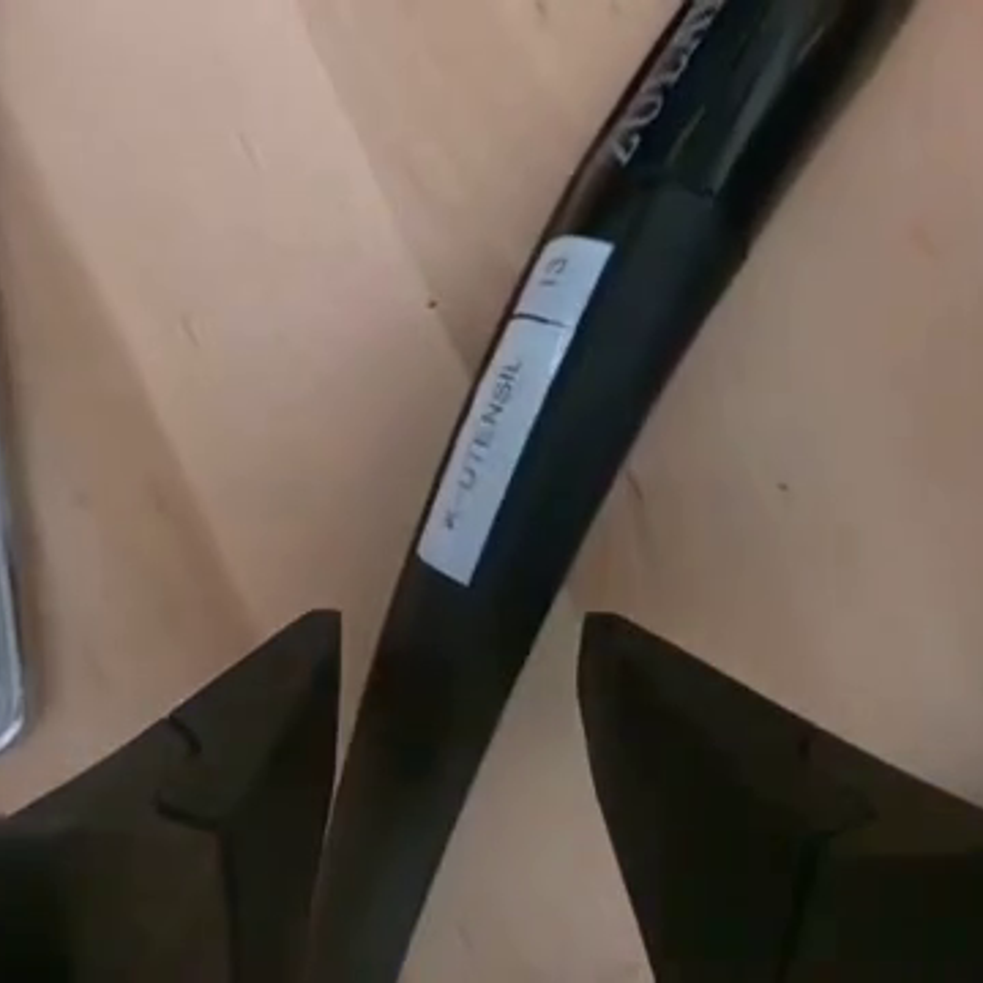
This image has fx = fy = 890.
Do you know how far the fingertips are from the black ladle at 542,451? A rough figure will do.
0.03 m.
